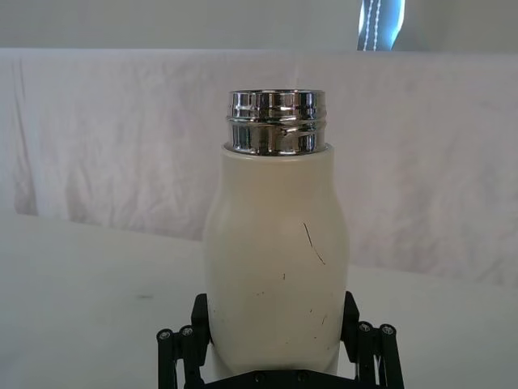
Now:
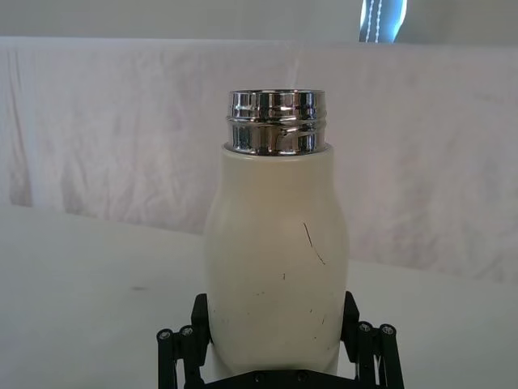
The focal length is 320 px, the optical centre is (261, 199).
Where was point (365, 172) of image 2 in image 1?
[365, 177]
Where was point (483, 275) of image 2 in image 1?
[483, 278]
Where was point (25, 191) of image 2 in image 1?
[30, 199]
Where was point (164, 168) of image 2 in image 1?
[167, 176]
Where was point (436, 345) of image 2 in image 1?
[437, 350]
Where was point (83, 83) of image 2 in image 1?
[86, 93]
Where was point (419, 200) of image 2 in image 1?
[419, 205]
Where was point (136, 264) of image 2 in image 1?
[141, 272]
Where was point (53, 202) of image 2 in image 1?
[58, 210]
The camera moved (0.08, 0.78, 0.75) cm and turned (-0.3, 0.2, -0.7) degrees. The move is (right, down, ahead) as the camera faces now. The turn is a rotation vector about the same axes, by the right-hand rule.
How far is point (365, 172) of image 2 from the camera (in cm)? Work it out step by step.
Same point in image 1: (365, 177)
Lens distortion: small
Corrected for the turn = (365, 177) rotated by (0.3, -0.2, 0.7) degrees = (364, 177)
Disparity in y = 177 - 172 = 5 px, too small to triangulate
Estimated depth: about 50.5 cm
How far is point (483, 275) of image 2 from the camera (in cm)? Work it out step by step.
Same point in image 1: (483, 278)
Lens distortion: small
Corrected for the turn = (483, 278) rotated by (0.3, -0.2, 0.7) degrees = (480, 279)
Disparity in y = 279 - 275 = 4 px, too small to triangulate
Estimated depth: about 50.6 cm
